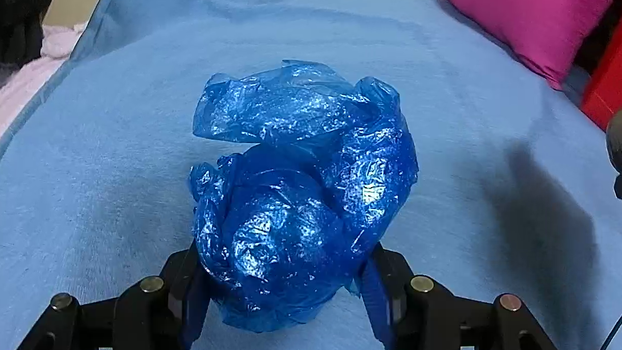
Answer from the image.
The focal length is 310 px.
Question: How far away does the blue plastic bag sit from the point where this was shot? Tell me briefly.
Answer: The blue plastic bag sits 3.4 inches from the camera.

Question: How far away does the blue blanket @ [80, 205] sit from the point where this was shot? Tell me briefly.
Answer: The blue blanket sits 8.2 inches from the camera.

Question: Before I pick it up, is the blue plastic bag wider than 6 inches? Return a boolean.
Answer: False

